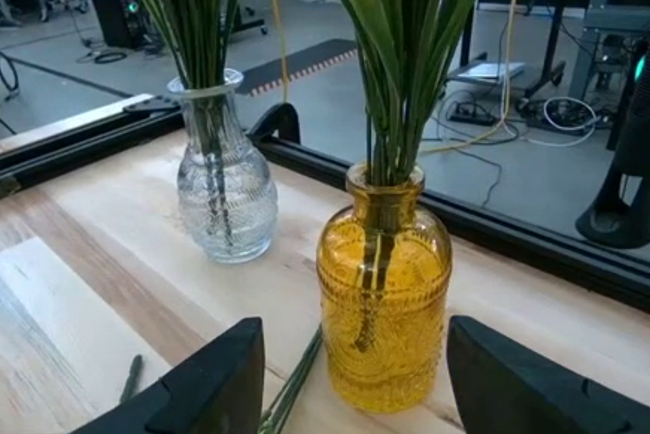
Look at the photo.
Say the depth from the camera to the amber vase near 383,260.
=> Approximately 21.1 centimetres.
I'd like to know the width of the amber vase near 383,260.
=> My estimate is 5.8 centimetres.
